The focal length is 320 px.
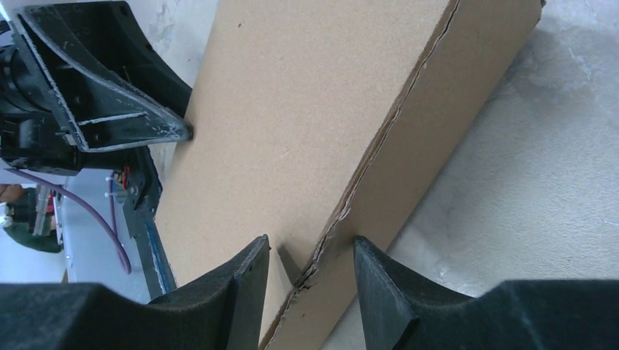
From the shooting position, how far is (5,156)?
38.0 centimetres

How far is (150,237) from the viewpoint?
444mm

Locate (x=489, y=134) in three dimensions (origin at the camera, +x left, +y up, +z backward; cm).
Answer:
(-8.8, 2.3, -15.9)

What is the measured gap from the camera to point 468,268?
6.45 inches

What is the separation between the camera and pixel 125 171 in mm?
496

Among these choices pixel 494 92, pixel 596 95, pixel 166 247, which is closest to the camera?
pixel 596 95

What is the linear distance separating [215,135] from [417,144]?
135mm

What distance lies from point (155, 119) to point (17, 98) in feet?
0.420

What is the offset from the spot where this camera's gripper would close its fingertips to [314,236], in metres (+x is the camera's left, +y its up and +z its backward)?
(-0.002, 0.001, 0.009)

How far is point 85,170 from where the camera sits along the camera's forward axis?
0.647m

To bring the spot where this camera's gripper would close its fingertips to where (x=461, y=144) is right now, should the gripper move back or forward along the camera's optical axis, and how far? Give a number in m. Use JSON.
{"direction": "forward", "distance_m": 0.020}

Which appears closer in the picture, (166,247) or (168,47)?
(166,247)

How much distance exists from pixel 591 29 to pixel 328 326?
7.72 inches

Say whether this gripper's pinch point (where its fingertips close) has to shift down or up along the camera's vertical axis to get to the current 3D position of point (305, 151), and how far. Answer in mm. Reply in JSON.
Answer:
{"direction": "up", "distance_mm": 39}

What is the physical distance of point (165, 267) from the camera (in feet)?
1.345

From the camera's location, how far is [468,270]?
16.4cm

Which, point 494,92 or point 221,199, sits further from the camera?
point 221,199

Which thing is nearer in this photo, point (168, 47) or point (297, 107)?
point (297, 107)

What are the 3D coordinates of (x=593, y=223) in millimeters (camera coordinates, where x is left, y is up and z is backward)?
(-116, -18, -131)

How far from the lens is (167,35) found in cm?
44.0

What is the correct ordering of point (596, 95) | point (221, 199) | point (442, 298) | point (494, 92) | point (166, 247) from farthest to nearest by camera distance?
point (166, 247) > point (221, 199) > point (494, 92) > point (596, 95) > point (442, 298)

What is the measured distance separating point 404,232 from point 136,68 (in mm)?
247

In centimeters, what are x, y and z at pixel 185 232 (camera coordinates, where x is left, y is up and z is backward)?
(9.9, -4.1, -24.1)

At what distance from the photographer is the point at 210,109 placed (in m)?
0.222

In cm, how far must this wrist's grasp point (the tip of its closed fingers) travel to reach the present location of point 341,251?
1.6

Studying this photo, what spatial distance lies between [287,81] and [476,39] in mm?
86

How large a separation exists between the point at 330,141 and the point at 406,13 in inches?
2.20
